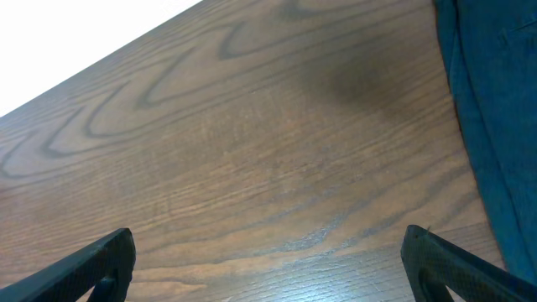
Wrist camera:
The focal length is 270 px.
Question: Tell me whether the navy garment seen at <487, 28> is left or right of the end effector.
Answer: right

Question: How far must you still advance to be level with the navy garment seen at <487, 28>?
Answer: 0.184 meters

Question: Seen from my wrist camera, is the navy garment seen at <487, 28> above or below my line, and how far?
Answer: up: 0.070 meters

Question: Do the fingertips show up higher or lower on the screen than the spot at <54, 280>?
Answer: higher

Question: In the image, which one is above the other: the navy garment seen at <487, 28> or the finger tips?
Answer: the navy garment seen at <487, 28>

